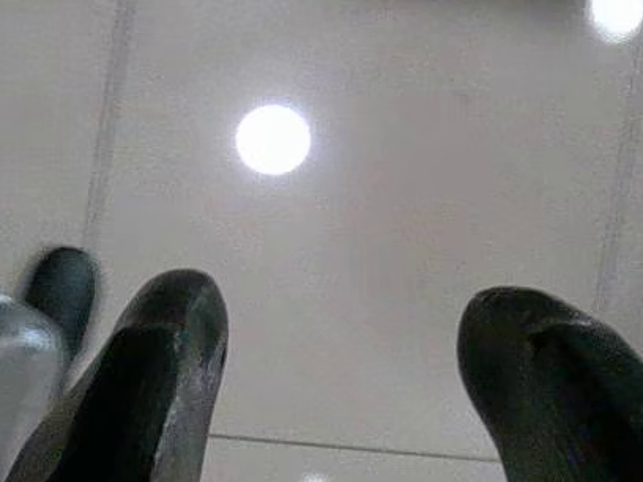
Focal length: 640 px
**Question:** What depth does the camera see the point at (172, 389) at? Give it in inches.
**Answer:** 2.6 in

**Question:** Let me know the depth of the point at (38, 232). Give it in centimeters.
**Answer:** 56.4 cm

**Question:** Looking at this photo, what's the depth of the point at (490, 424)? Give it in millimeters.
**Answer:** 93 mm

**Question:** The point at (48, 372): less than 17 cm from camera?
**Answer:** no

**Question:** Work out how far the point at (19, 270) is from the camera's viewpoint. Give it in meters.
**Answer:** 0.559 m

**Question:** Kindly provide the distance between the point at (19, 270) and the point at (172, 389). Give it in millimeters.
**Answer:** 555 mm

